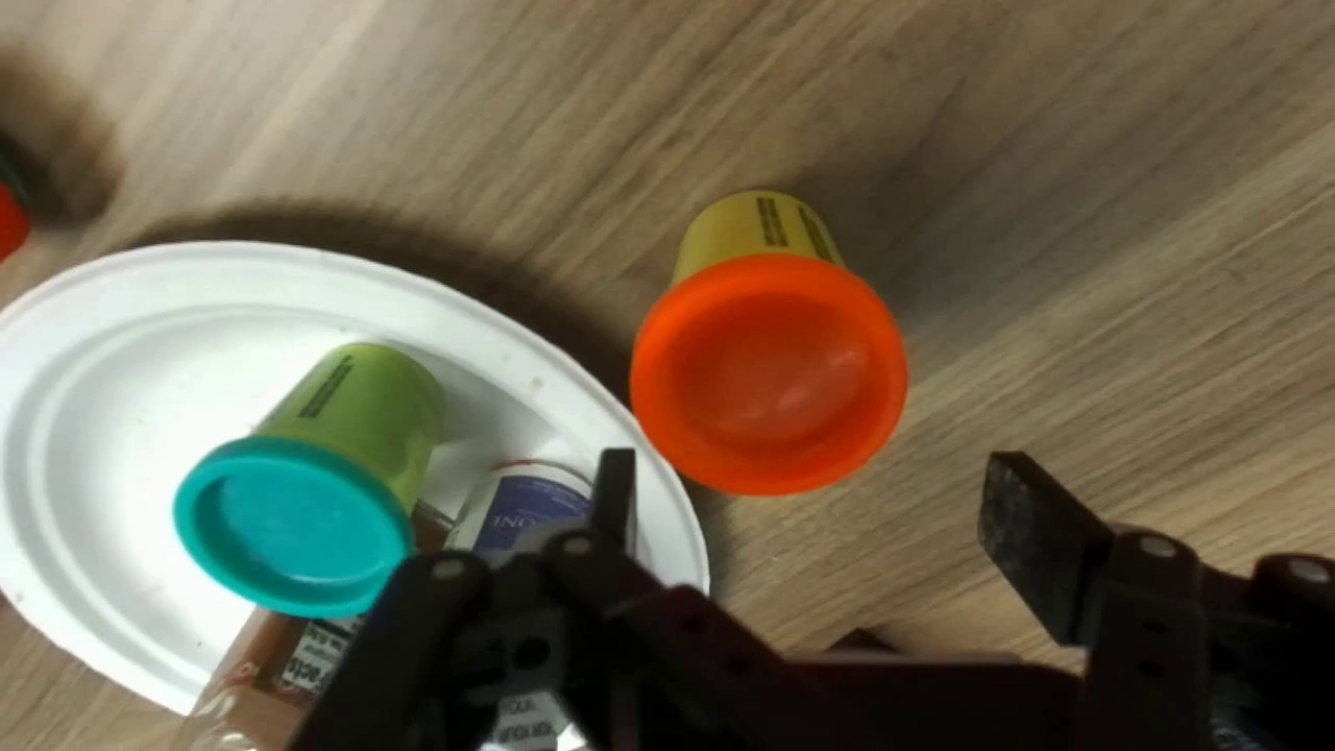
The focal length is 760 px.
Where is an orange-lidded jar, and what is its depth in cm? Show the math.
Position in the image: (769, 364)
Edges: (648, 438), (861, 279)
Apparent span = √((861 - 648)² + (438 - 279)²) = 266 px
Physical span ≈ 4.9 cm
Distance = focal length · physical span / apparent span = 760 · 4.9 / 266 = 14.0 cm
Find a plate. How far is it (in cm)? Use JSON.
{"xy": [95, 458], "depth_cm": 22.6}
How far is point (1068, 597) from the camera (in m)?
0.131
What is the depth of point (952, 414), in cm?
21.0
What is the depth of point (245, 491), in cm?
16.7
